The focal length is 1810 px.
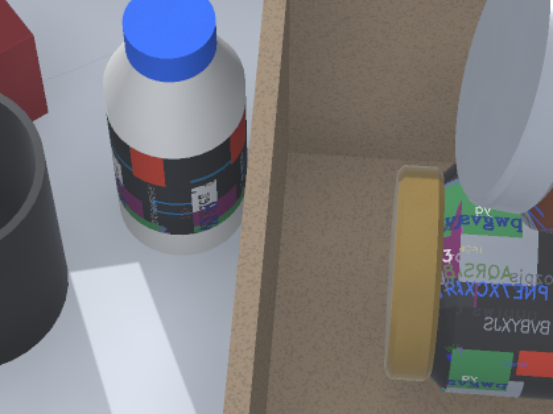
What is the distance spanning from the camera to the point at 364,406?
62.5 centimetres

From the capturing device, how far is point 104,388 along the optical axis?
0.631 meters

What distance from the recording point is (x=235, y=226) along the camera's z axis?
2.169 ft

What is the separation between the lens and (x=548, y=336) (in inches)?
22.46

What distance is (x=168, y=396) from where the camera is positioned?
2.066 feet

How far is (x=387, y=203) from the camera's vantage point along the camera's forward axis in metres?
0.667

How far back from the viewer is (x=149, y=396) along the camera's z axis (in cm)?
63.0

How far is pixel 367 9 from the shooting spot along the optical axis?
0.600 metres
